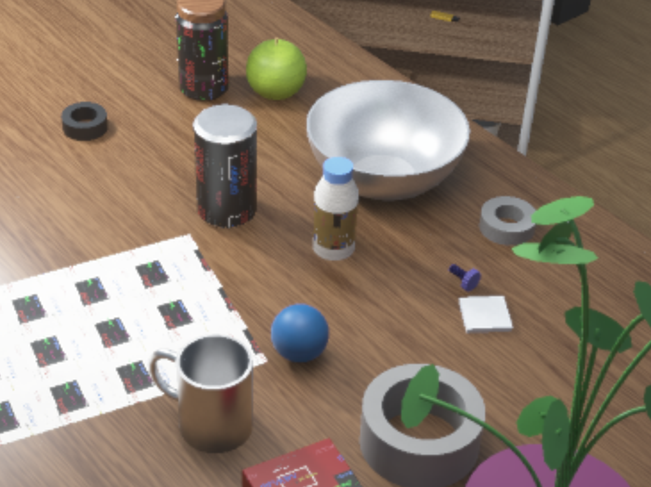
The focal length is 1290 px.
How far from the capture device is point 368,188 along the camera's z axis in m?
1.399

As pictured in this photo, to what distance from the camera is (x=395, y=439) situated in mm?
1126

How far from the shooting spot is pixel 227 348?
116.9 cm

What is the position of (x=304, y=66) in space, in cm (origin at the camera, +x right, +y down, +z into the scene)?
(-2.6, -21.3, 157.5)

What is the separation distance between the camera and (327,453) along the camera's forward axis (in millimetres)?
1138

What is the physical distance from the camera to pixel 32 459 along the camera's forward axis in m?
1.154

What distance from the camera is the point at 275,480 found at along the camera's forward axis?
111.2 centimetres

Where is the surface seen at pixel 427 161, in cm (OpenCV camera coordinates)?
(11.7, -9.4, 150.0)

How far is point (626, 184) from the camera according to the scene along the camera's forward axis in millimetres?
2520

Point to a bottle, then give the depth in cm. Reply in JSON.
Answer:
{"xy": [336, 211], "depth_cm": 133.4}

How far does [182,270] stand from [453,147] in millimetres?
347

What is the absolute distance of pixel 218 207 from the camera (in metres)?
1.388
